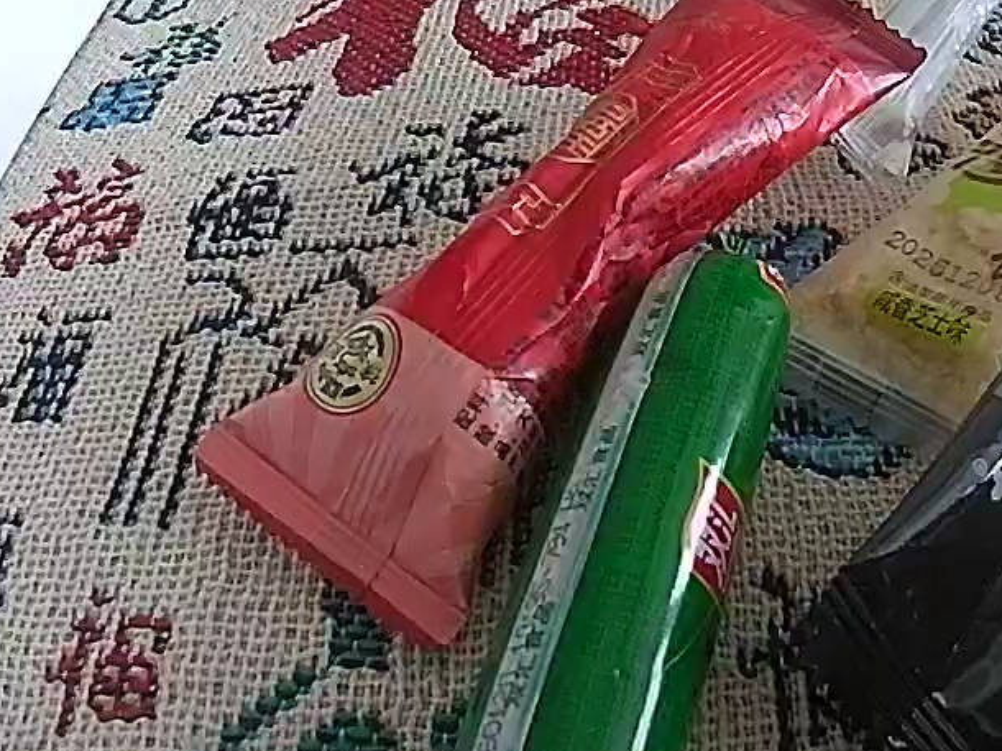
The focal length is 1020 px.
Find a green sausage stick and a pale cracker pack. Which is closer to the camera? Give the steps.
Green sausage stick: pixel (621, 607), depth ≈ 10.3 cm
Pale cracker pack: pixel (983, 253), depth ≈ 14.5 cm
Compare the depths: 10.3 < 14.5
Closer: green sausage stick
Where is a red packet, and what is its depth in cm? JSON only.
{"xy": [588, 262], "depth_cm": 12.8}
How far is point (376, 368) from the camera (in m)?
0.122
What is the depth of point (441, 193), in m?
0.175
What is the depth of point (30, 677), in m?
0.119
